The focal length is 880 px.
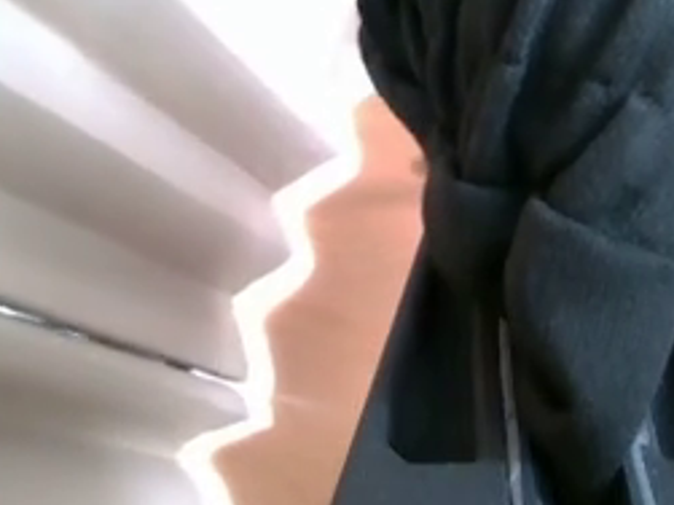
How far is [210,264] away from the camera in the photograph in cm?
122.2

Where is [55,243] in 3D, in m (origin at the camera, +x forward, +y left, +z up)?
(0.979, 0.295, 0.010)

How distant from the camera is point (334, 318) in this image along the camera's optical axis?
143.3cm

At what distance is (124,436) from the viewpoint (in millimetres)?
1194

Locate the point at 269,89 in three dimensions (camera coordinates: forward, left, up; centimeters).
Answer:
(120.1, 8.6, 22.0)

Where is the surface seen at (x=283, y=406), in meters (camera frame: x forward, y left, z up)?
(1.415, 0.080, -0.246)

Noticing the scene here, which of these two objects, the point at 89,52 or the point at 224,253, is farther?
the point at 224,253

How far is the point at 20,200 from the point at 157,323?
0.289 m

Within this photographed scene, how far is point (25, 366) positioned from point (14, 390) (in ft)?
0.094

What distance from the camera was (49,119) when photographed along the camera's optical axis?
0.920 meters

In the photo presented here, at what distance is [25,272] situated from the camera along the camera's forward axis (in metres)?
0.957

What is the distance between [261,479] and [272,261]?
0.343 metres

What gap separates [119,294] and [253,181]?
0.259 meters

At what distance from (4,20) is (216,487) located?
0.818m

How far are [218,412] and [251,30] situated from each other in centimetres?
56.4

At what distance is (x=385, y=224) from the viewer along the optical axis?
1.413 m

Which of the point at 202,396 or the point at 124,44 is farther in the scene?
the point at 202,396

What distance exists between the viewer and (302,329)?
144.7 cm

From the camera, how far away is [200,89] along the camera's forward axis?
1.086 meters

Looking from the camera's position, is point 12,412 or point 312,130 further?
point 312,130

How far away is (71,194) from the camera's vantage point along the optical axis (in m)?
0.975
